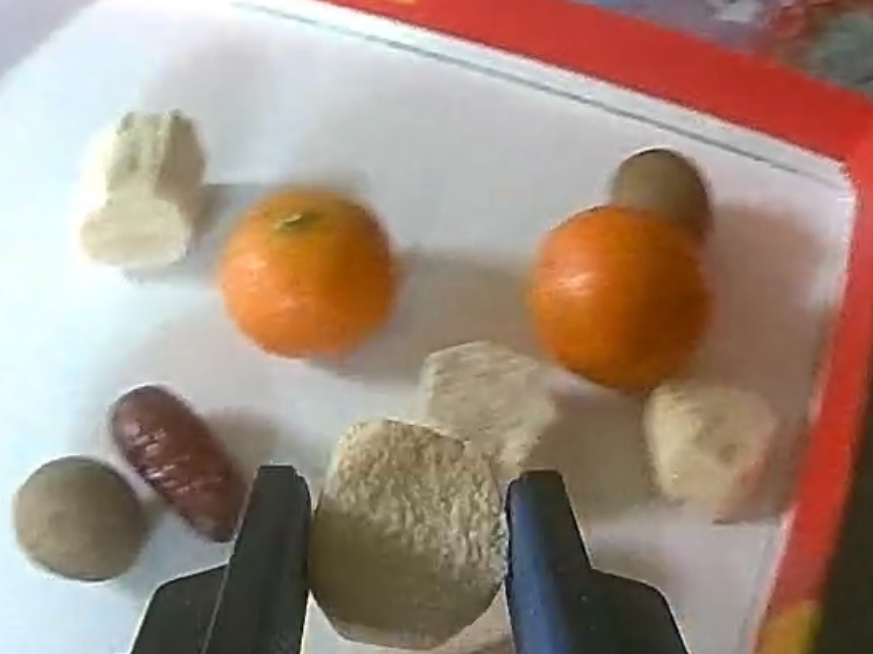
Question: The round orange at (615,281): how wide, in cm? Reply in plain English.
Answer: The physical width of the round orange at (615,281) comes out to 3.4 centimetres.

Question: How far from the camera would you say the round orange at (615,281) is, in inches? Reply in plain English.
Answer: In camera coordinates, the round orange at (615,281) has a depth of 6.8 inches.

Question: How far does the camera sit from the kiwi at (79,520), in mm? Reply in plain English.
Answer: The camera is separated from the kiwi at (79,520) by 155 millimetres.

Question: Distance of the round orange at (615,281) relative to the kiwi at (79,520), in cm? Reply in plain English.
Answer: The actual distance between the kiwi at (79,520) and the round orange at (615,281) is close to 10.1 centimetres.

